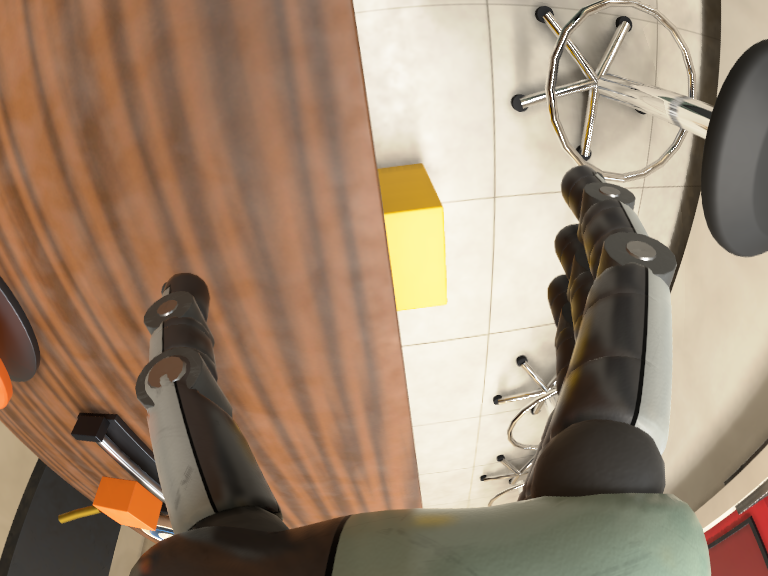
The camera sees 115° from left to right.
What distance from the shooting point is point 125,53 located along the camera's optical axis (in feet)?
0.635

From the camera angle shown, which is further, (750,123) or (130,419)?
(130,419)

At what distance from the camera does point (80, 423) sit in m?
0.408

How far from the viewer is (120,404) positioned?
42.0 centimetres

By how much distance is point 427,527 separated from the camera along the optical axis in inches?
1.32

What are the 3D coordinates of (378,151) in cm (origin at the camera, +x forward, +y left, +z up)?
(97.8, 1.5, 36.4)

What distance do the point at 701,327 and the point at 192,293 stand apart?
1.472 m

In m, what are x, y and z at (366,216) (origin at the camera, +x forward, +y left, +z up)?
(0.287, 0.013, 0.054)

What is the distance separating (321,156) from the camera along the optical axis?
0.843 feet

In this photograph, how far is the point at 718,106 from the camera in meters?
0.309

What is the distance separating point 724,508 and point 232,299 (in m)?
1.478

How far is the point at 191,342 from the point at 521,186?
1.103 m

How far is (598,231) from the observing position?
0.273ft

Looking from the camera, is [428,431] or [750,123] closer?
[750,123]

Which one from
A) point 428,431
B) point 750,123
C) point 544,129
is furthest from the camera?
point 428,431

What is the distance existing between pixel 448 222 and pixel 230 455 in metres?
1.093

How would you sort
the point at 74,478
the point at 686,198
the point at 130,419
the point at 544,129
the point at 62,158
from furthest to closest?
the point at 686,198, the point at 544,129, the point at 74,478, the point at 130,419, the point at 62,158

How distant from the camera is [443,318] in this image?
4.383ft

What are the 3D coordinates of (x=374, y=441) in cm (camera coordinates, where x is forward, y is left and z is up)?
(47.2, 1.2, -20.0)

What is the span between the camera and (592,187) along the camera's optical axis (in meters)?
0.098

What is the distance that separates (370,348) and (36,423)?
0.664m

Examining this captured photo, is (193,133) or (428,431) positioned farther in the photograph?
(428,431)

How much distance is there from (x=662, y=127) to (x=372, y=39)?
934mm
